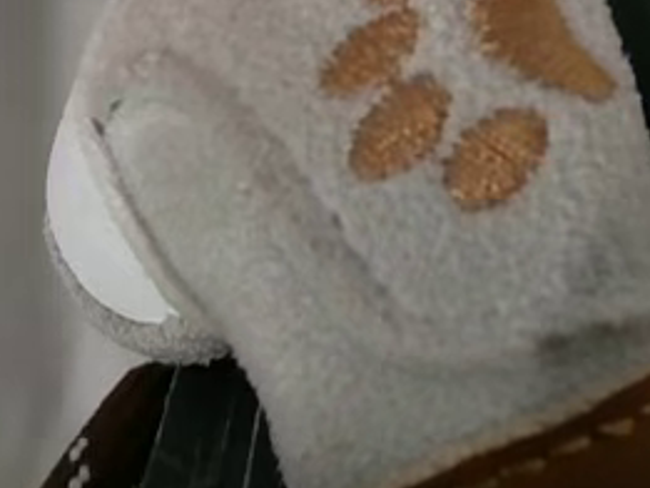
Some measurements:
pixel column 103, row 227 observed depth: 7.2 centimetres
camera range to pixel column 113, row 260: 7.3 centimetres
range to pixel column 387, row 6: 6.2 centimetres
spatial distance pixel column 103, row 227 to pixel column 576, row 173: 3.4 centimetres
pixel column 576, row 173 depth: 5.7 centimetres
